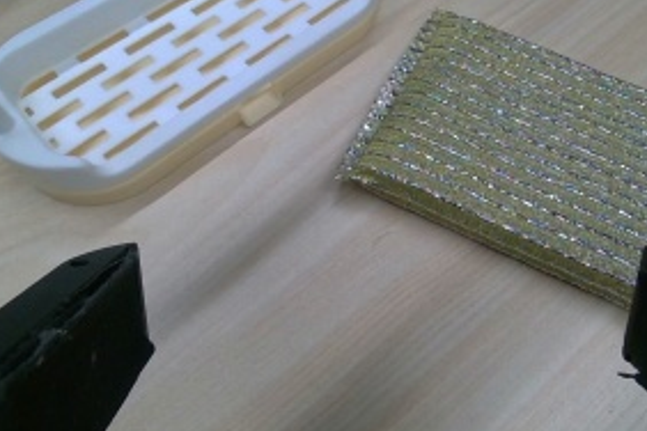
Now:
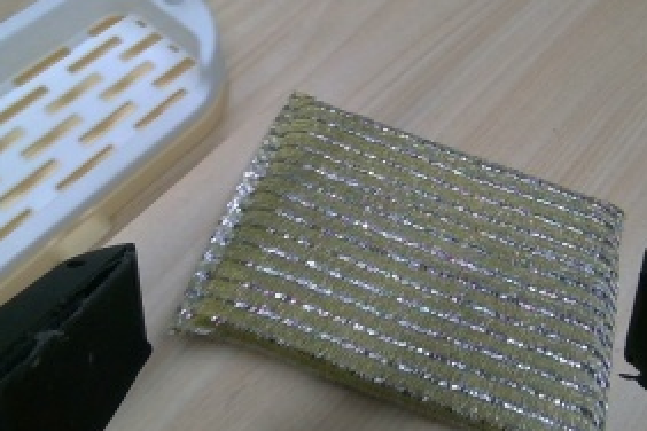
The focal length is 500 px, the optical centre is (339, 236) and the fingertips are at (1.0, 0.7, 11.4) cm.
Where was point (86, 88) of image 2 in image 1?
out of view
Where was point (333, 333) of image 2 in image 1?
[472, 189]
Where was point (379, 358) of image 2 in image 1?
[509, 211]
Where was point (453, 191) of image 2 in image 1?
[575, 92]
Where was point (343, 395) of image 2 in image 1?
[470, 247]
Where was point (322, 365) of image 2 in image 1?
[460, 215]
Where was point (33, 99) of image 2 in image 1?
out of view
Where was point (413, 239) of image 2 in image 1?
[540, 126]
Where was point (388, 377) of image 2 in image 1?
[516, 226]
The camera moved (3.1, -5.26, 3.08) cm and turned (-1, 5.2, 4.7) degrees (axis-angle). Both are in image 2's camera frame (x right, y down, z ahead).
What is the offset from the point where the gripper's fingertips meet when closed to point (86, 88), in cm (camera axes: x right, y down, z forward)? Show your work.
In image 1: out of view, so can't triangulate
Depth: about 17.5 cm
Right of the camera = (x - centre x) * depth / focal length = (86 - 339) * 17.5 / 500 = -8.9 cm
Down from the camera = (y - centre y) * depth / focal length = (88 - 236) * 17.5 / 500 = -5.2 cm
Offset = (right, down, depth) - fingertips = (-8.9, -5.2, 17.5) - (1.0, 0.7, 11.4) = (-9.9, -5.9, 6.1) cm
Between the fingers? no
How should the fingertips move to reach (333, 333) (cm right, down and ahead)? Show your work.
In image 1: (472, 189)
Lens distortion: small
Corrected for the turn = (472, 189) rotated by (1, -5.2, -4.7) degrees = (420, 172)
Shift in y = 172 - 333 = -161 px
Pixels from centre = 172 - 236 = -64 px
Depth = (focal length * move down - pixels from centre * move ahead) / shift = (500 * (-5.26) - (-64) * 3.08) / (-161) = (-2630 - (-197.12)) / (-161) = -2432.88 / (-161) = 15.1 cm
Right of the camera = (x - centre x) * depth / focal length = (333 - 339) * 15.1 / 500 = -0.2 cm
Down from the camera = (y - centre y) * depth / focal length = (333 - 236) * 15.1 / 500 = 2.9 cm
Offset = (right, down, depth) - fingertips = (-0.2, 2.9, 15.1) - (1.0, 0.7, 11.4) = (-1.2, 2.2, 3.7) cm
Between the fingers? no
